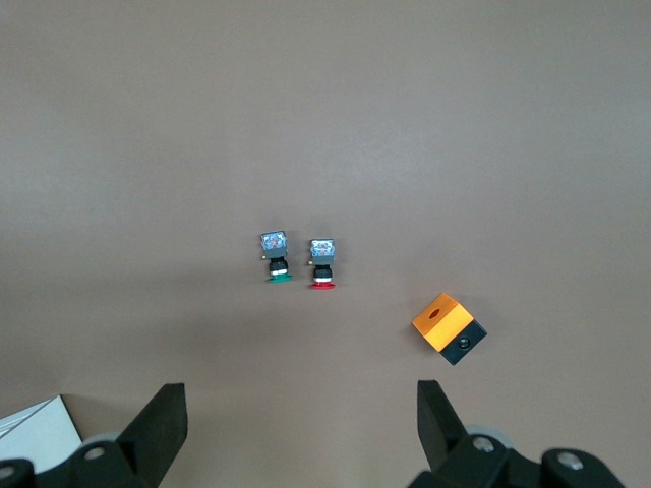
### What depth does the camera see the orange block located at (449, 327) at?
570 millimetres

### Would you say the spot at (584, 279) lies more than 1000 millimetres from where the camera is?
no

### What is the depth value of the spot at (84, 331)?
631 millimetres

### Tell me the distance from the viewpoint to the spot at (520, 370).
662 millimetres

### How far away from the viewer does the spot at (103, 122) sit?
597 millimetres

